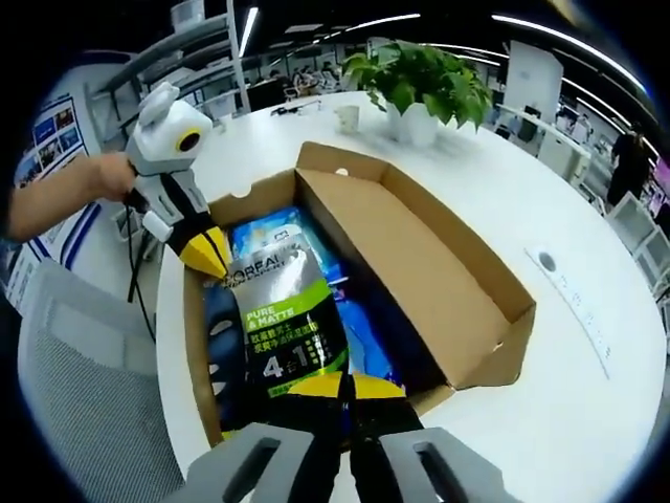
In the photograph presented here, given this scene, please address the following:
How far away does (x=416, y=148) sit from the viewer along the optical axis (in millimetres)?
491

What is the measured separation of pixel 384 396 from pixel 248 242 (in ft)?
0.829

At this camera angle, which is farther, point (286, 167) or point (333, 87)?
point (333, 87)

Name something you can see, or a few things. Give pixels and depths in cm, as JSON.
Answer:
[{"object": "small cup", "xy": [349, 118], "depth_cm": 54.1}]

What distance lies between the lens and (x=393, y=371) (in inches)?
6.14

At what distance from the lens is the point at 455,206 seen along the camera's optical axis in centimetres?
33.6

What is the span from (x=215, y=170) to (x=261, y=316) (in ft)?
1.882

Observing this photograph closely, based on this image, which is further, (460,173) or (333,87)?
(333,87)

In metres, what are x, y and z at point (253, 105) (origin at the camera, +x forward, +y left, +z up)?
(1.754, 0.982, 1.770)

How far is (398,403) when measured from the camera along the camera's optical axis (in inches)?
2.90

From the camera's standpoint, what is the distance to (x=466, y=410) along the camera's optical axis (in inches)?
6.26

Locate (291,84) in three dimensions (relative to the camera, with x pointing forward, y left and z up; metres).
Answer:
(3.721, 1.247, 4.325)

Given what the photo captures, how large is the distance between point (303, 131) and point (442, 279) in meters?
0.682

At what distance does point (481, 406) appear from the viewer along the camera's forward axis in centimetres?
15.8

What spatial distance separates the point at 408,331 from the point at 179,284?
1.078 feet

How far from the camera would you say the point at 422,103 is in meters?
0.384

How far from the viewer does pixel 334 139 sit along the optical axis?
21.52 inches

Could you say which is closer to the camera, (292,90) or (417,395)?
(417,395)
